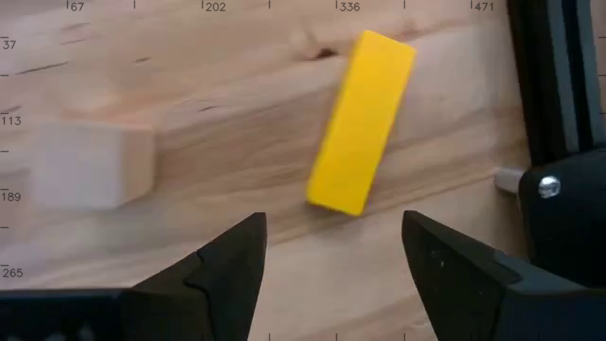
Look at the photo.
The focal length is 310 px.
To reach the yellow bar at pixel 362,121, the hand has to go right.
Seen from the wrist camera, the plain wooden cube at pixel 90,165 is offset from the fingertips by 8.6 cm to the left.
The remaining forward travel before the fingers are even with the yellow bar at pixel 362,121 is 3.4 cm.
